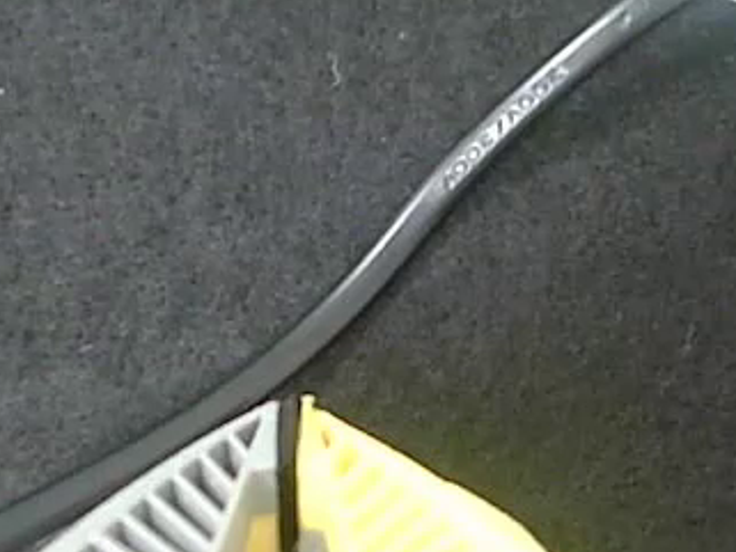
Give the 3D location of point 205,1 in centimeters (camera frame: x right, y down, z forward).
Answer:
(-2.2, -3.7, 14.0)

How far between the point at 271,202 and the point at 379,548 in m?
0.053

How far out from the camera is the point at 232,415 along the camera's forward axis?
0.136 meters

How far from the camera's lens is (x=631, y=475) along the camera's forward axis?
13.2cm

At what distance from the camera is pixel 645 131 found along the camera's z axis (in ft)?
0.441

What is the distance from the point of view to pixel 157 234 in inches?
5.46

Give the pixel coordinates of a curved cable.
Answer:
[413, 225]

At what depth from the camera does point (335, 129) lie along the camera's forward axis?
13.8 cm

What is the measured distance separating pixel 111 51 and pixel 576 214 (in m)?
0.066

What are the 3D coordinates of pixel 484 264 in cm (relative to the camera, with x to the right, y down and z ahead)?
(1.5, -0.1, 13.5)

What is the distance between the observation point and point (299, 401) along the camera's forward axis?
0.437ft

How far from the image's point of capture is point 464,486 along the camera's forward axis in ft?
0.437

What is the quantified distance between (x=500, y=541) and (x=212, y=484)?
0.105 feet

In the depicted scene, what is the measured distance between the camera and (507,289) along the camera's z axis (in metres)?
0.135
